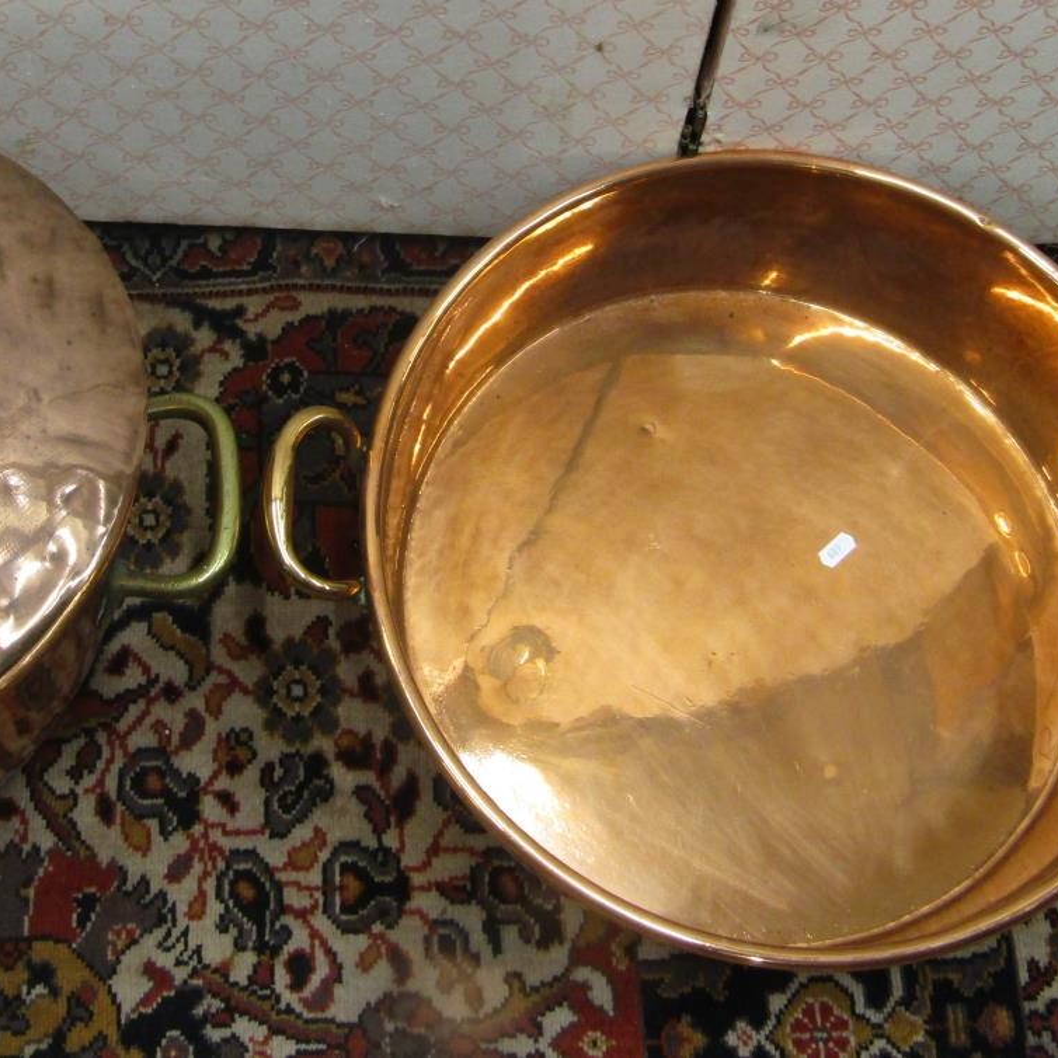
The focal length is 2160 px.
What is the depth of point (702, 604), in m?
1.207
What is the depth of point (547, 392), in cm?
124.8
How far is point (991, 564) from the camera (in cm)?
122.4
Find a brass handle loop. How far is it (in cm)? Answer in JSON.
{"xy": [221, 505], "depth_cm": 106.4}
